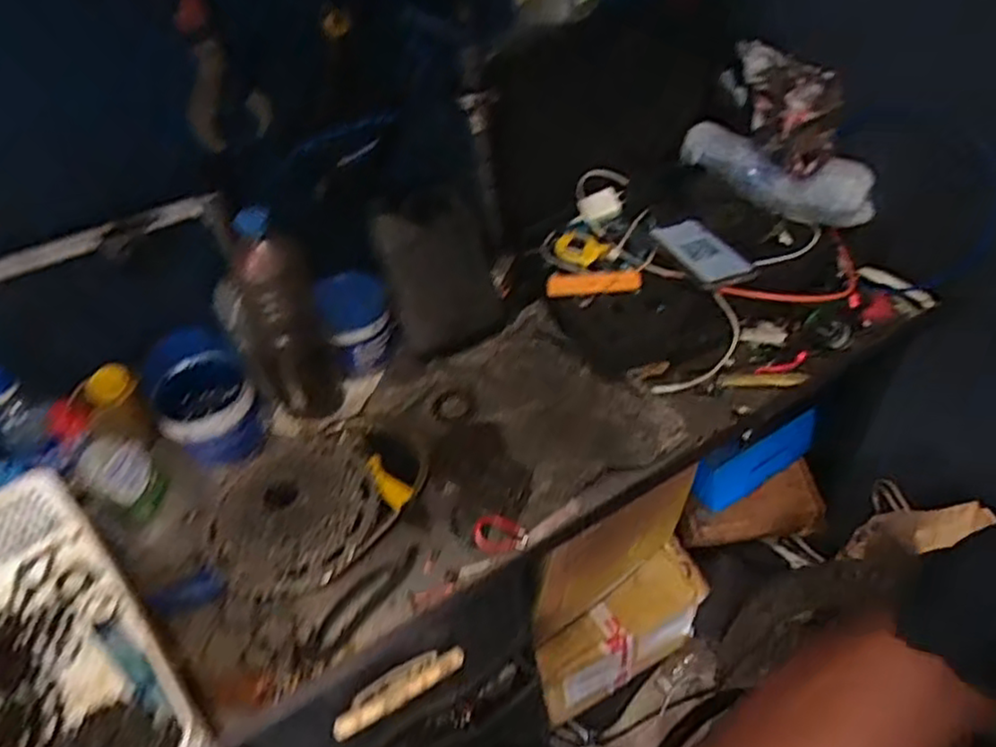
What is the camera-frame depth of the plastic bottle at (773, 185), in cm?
89.9
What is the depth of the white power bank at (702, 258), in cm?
84.4
